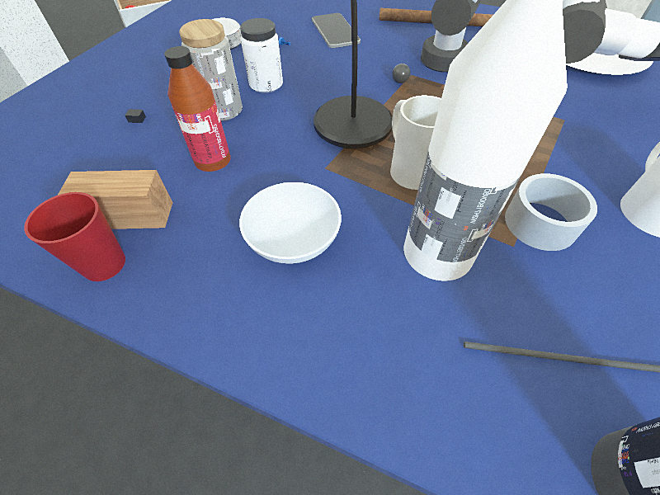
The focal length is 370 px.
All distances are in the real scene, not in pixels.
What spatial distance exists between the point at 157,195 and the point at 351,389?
340mm

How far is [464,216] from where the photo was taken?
0.357 metres

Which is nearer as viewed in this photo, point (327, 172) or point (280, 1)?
point (327, 172)

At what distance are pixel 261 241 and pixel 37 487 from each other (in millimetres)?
1269

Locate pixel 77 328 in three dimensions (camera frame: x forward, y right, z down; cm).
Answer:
(143.6, -97.7, 31.4)

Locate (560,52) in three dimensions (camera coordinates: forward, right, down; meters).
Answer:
(0.254, 0.158, -0.134)

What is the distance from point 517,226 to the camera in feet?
1.570

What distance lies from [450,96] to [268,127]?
0.405m

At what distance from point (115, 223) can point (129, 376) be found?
1058 millimetres

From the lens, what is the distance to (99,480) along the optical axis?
1.137 meters

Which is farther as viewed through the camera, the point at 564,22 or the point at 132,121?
the point at 132,121

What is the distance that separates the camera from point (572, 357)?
38.5cm

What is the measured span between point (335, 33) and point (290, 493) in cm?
125.3

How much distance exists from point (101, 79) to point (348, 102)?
0.493 meters

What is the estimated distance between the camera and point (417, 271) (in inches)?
18.00

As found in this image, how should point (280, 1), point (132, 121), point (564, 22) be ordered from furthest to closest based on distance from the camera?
point (280, 1) > point (132, 121) > point (564, 22)

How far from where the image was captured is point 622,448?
0.302 m

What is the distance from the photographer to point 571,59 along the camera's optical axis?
0.532 m

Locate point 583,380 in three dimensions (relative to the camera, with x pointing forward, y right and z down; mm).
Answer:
(378, 258, 135)

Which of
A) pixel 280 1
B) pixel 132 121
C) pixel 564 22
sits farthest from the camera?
pixel 280 1

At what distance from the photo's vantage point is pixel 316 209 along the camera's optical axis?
1.632ft

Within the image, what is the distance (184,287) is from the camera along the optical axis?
0.446m

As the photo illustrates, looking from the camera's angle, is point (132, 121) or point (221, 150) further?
point (132, 121)
